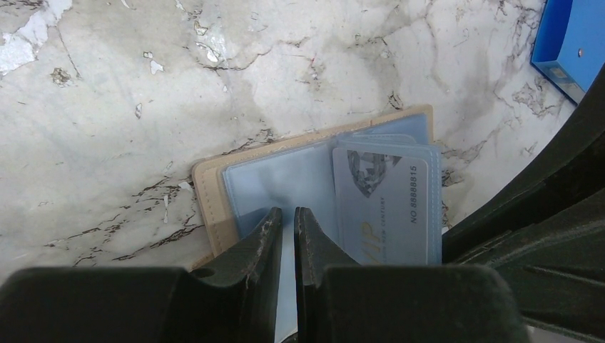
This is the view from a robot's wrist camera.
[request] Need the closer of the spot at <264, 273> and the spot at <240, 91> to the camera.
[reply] The spot at <264, 273>
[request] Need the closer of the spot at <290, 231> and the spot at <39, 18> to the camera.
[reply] The spot at <39, 18>
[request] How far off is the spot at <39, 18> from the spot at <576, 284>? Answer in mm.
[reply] 209 mm
